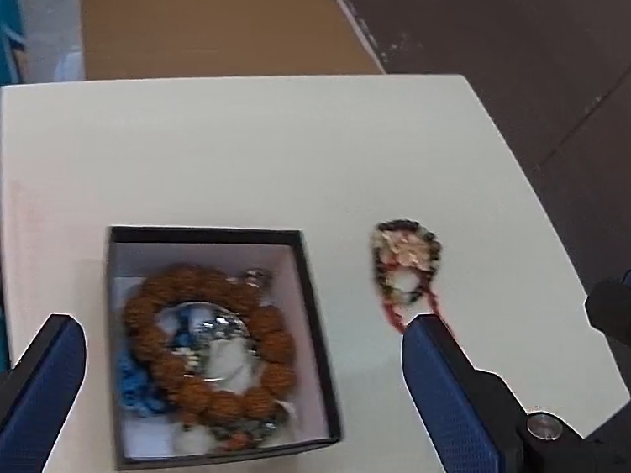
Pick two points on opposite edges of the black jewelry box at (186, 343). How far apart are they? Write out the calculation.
Real size ≈ 11.0 cm
Edges: (110, 349), (323, 333)
Apparent size = √((323 - 110)² + (349 - 333)²) = 214 px
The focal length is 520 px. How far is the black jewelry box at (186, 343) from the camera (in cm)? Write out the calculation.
Depth = focal length × real size / apparent size = 520 × 11.0 / 214 = 26.7 cm
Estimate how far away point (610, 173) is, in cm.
66.2
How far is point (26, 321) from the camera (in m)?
0.267
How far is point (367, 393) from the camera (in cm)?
29.4
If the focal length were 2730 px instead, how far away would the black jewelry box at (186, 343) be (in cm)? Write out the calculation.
Depth = focal length × real size / apparent size = 2730 × 11.0 / 214 = 140.3 cm
